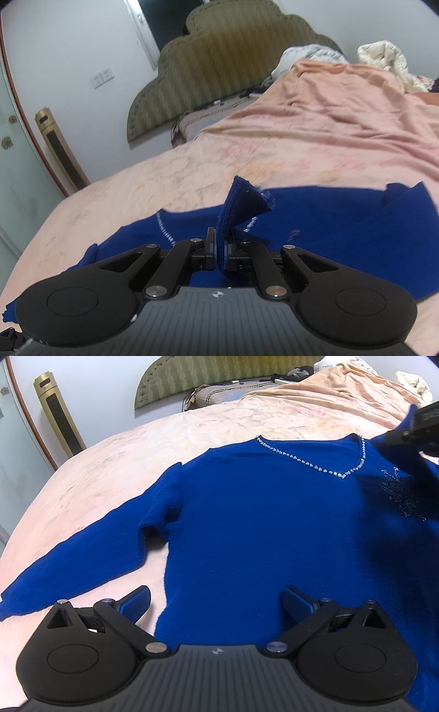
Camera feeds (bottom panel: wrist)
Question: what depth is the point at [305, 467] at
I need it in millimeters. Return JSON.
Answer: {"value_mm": 251}

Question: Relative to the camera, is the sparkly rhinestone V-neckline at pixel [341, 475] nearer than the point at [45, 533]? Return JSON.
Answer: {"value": true}

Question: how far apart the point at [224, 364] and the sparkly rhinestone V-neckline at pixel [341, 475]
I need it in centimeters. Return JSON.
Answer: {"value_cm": 135.4}

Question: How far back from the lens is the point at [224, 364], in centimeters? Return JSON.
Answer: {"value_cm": 101.9}

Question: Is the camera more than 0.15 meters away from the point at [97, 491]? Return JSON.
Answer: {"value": true}

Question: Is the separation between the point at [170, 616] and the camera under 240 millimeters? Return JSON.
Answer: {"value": true}

